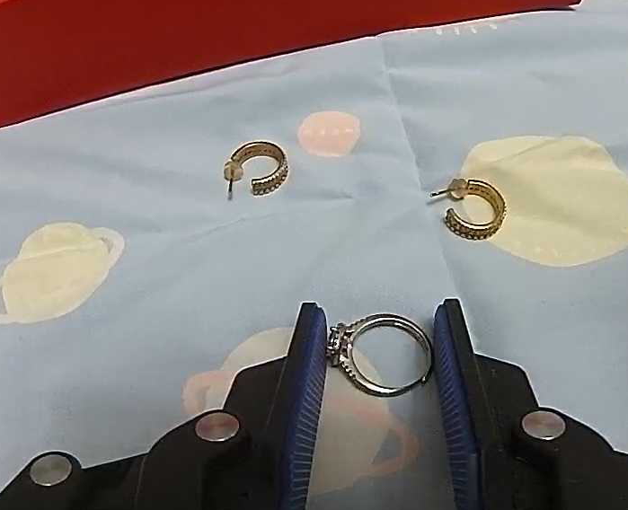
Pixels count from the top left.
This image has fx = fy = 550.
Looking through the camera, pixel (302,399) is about 9.3 cm away.
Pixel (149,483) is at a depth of 7.1 cm.
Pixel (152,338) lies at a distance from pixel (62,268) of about 3.7 cm.
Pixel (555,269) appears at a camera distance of 13.4 cm.
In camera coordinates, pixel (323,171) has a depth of 15.8 cm.
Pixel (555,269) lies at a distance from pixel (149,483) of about 11.0 cm.
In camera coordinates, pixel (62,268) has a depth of 14.7 cm.
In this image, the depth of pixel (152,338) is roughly 13.5 cm.
